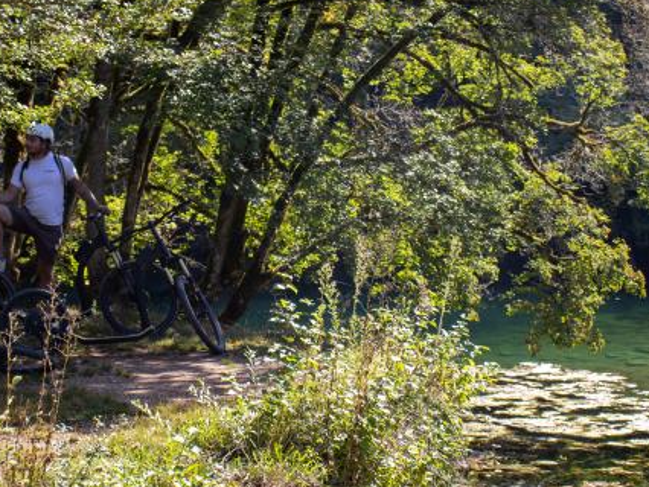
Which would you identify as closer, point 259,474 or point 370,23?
point 259,474

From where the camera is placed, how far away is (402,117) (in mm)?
18007

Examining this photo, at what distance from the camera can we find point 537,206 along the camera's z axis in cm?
1904

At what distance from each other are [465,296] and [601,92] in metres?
3.92

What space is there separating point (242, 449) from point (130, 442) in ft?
2.45

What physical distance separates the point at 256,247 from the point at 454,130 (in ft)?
13.2

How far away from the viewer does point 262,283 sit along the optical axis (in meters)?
18.2

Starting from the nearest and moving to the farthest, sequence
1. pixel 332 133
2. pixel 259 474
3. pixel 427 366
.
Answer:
pixel 259 474 < pixel 427 366 < pixel 332 133

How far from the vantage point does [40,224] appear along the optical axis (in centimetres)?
1030

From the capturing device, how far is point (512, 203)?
18.9 m

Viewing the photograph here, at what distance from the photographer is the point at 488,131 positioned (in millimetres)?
18956

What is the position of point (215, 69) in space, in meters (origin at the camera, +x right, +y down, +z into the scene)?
(-1.30, -2.08, 14.72)

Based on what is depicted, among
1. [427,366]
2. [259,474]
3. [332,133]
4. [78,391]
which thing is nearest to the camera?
[259,474]

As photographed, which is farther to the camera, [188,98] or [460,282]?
[460,282]

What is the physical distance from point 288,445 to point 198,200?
13785 millimetres

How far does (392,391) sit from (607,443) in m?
9.48

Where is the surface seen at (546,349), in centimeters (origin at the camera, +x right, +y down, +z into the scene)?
(486, 233, 2727)

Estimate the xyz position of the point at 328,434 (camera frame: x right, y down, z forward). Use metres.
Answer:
(0.02, 1.00, 6.47)

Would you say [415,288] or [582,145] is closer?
[415,288]

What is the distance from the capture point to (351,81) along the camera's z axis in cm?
1819

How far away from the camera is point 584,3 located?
1594cm

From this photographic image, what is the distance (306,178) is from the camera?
1551 centimetres

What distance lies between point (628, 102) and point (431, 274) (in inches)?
236
